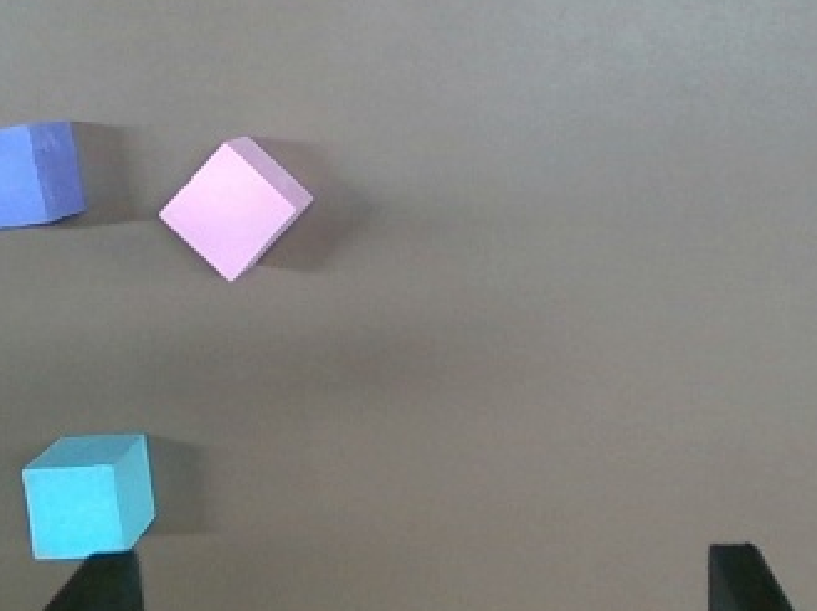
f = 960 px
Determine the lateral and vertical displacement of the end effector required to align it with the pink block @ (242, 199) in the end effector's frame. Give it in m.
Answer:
left: 0.13m; up: 0.02m
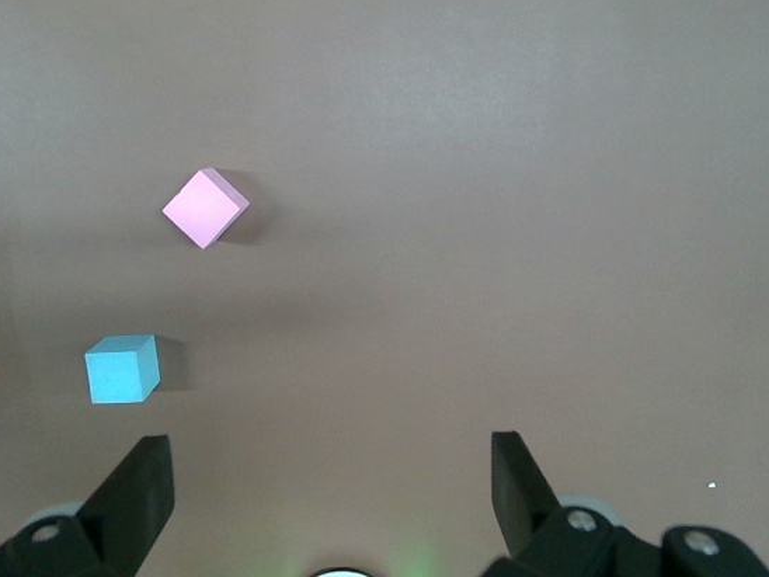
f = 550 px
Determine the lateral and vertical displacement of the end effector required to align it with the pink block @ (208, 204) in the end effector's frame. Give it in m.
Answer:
left: 0.16m; up: 0.05m
